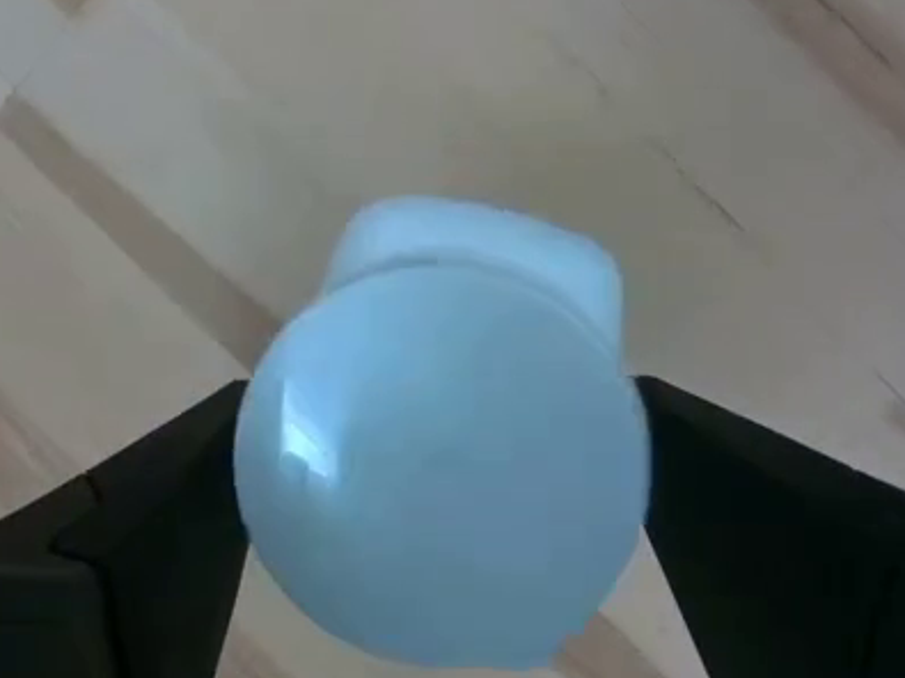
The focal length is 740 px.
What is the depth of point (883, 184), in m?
0.137
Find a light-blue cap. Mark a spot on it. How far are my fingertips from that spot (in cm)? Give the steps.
Where the fingertips would meet: at (440, 415), depth ≈ 11.0 cm
Light-blue cap: at (447, 463), depth ≈ 7.3 cm
Forward = object depth - fingertip depth = 7.3 - 11.0 = -3.7 cm
Right of the fingertips ≈ -0.3 cm
Down from the fingertips ≈ -0.1 cm
Straight-line distance = sqrt(forward^2 + right^2 + down^2) = sqrt((-3.7)^2 + (-0.3)^2 + (-0.1)^2) = 3.7 cm
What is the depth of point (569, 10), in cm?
14.2
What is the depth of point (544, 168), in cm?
14.6
